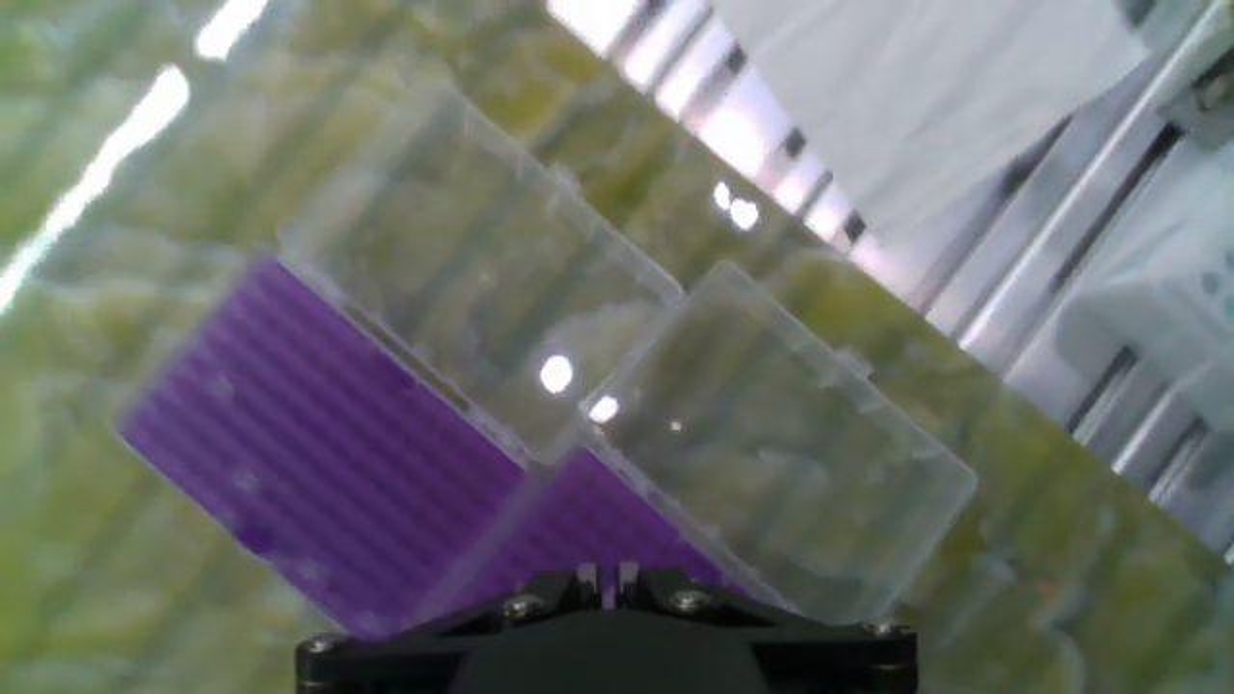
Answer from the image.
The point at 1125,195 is 0 cm above the table.
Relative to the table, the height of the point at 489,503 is 4 cm.
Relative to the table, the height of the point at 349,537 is 4 cm.
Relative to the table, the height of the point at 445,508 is 4 cm.
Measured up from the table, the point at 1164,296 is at 3 cm.
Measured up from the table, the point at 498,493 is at 4 cm.
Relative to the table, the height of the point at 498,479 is 4 cm.
